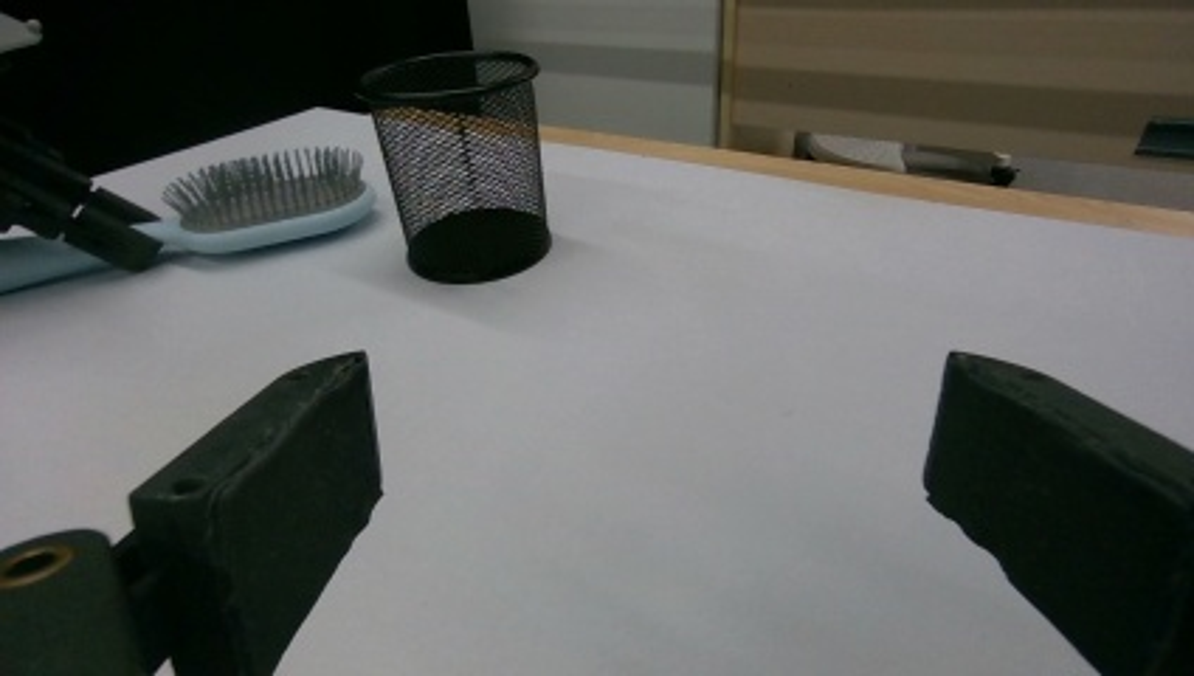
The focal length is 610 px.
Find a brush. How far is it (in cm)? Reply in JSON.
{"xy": [254, 204], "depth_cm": 37.4}
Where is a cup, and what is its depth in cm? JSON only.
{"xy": [449, 102], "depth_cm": 27.0}
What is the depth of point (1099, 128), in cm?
111.3
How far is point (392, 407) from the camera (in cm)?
24.3
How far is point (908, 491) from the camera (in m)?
0.192
